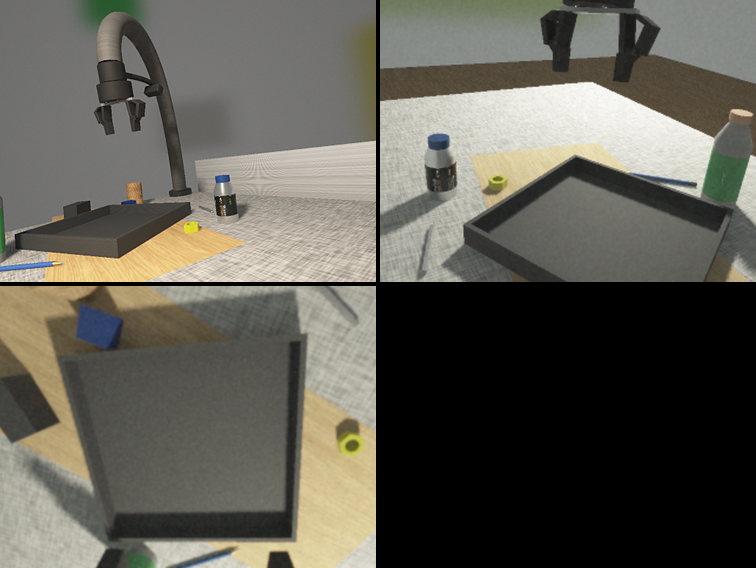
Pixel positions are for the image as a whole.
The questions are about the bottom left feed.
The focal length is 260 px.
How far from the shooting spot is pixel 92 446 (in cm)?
34.9

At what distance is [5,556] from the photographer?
1.522 ft

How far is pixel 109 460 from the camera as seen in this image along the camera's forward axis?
36.6 centimetres

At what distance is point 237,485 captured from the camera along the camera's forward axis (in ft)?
1.124

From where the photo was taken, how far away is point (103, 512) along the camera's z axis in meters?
0.362

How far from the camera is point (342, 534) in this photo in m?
0.339

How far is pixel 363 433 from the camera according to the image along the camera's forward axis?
11.71 inches

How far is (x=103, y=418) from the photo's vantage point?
0.349 meters

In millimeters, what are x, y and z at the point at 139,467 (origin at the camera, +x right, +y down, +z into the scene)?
(-65, 58, 361)

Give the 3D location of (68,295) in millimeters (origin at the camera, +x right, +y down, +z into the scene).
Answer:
(-113, -124, 275)
